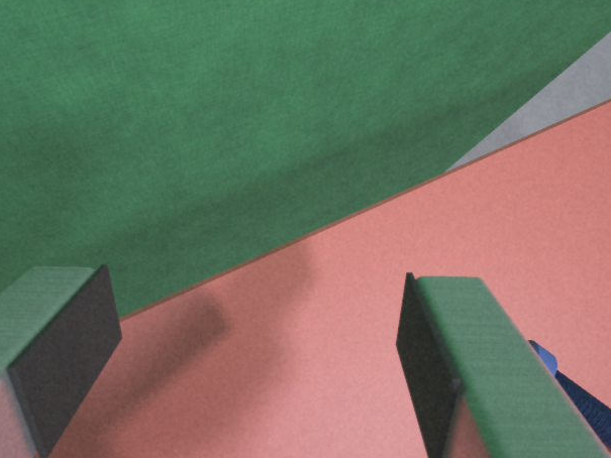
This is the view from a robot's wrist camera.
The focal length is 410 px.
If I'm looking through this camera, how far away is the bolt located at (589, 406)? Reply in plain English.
Roughly 14.3 centimetres.

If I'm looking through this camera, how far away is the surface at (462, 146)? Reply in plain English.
Roughly 102.8 centimetres.

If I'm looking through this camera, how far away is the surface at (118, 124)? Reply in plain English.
Roughly 31.9 centimetres.

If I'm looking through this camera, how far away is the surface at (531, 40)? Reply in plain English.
Roughly 57.4 centimetres.

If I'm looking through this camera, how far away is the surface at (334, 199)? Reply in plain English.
Roughly 90.5 centimetres.

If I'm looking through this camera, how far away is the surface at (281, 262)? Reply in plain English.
Roughly 15.4 centimetres.

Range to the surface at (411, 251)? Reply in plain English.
Maybe 16.4 centimetres.

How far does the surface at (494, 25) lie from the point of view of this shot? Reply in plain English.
Approximately 47.3 centimetres.

